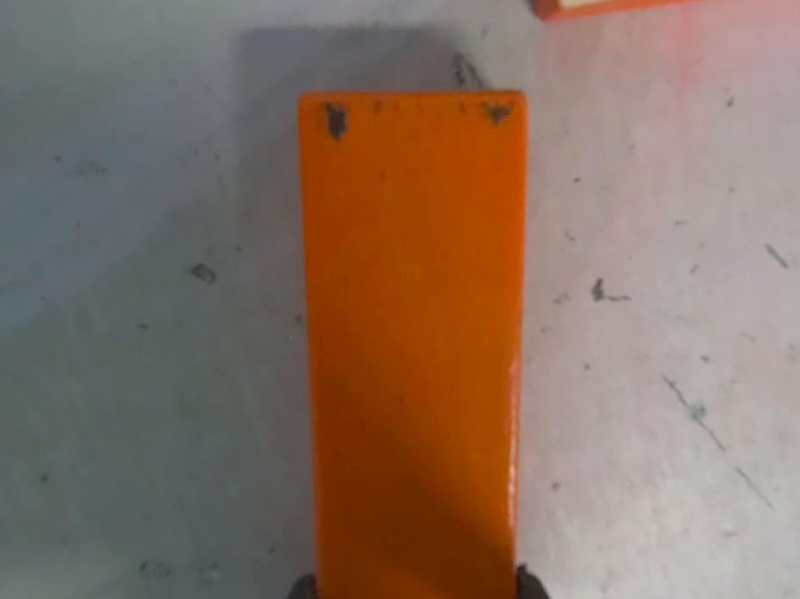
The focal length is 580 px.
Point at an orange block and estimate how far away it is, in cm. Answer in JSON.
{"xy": [431, 562], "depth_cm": 7.8}
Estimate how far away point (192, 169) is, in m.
0.085
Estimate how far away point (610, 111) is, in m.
0.085
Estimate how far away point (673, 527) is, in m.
0.097
